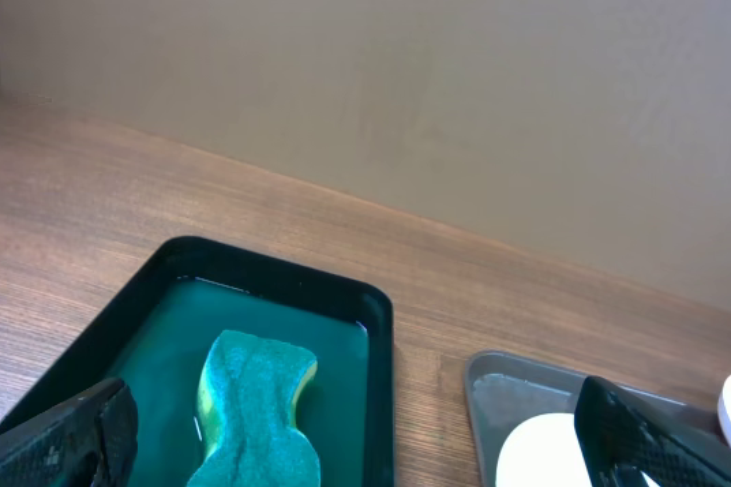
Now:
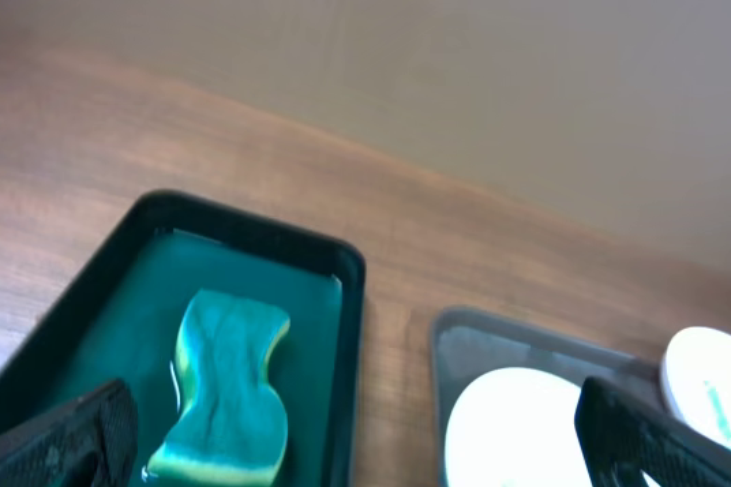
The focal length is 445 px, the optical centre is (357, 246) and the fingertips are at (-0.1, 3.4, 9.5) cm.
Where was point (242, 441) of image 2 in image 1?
[272, 485]
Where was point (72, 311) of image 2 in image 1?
[90, 354]
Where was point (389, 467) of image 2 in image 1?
out of view
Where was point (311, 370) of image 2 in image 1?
[338, 422]
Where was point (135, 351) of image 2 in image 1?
[155, 395]
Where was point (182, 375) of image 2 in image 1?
[204, 418]
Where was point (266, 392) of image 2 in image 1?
[296, 434]
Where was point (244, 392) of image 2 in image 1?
[273, 433]
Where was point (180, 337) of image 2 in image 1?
[203, 378]
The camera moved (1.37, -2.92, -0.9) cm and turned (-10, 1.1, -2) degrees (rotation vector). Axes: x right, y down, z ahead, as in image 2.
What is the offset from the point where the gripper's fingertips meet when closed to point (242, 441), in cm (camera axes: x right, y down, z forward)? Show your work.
Same point in image 1: (272, 485)
Lens distortion: small
Without the rotation = (272, 485) rotated by (10, -1.1, 2) degrees = (263, 390)
Parallax in y = 390 - 441 = -51 px
Pixels from centre = 390 - 246 = 144 px
Depth = (focal length * move down - pixels from centre * move ahead) / parallax = (445 * (-2.92) - 144 * (-0.9)) / (-51) = (-1299.4 - (-129.6)) / (-51) = -1169.8 / (-51) = 22.9 cm
Right of the camera = (x - centre x) * depth / focal length = (242 - 357) * 22.9 / 445 = -5.9 cm
Down from the camera = (y - centre y) * depth / focal length = (441 - 246) * 22.9 / 445 = 10.0 cm
From the fingertips = (right, down, depth) - fingertips = (-5.9, 10.0, 22.9) - (-0.1, 3.4, 9.5) = (-5.8, 6.6, 13.4) cm
Between the fingers? no
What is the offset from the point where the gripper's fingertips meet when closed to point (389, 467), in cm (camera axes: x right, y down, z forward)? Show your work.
Same point in image 1: out of view, so can't triangulate
Depth by eye: about 28.9 cm
Right of the camera = (x - centre x) * depth / focal length = (389 - 357) * 28.9 / 445 = 2.1 cm
Down from the camera = (y - centre y) * depth / focal length = (467 - 246) * 28.9 / 445 = 14.4 cm
From the fingertips = (right, down, depth) - fingertips = (2.1, 14.4, 28.9) - (-0.1, 3.4, 9.5) = (2.2, 11.0, 19.4) cm
Between the fingers? no
